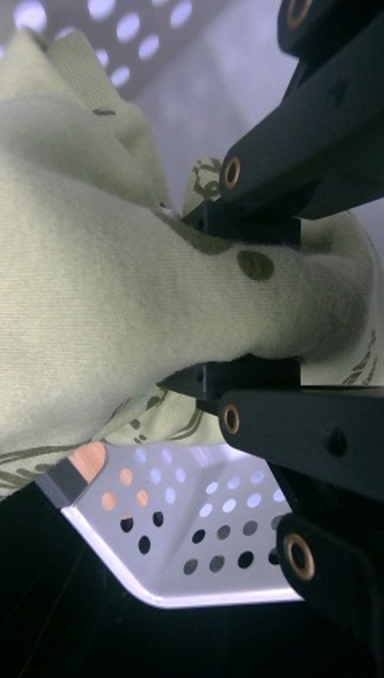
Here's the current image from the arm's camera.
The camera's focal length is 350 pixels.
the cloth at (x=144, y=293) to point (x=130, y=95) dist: 5.1 in
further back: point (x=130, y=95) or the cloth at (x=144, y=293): Point (x=130, y=95)
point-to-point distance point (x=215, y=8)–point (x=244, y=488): 8.3 in
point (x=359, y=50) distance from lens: 1.8 in
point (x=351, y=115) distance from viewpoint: 1.8 in
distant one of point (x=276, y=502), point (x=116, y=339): Point (x=276, y=502)
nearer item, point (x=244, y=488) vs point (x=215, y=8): Point (x=215, y=8)
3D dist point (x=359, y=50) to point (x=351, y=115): 0.3 in
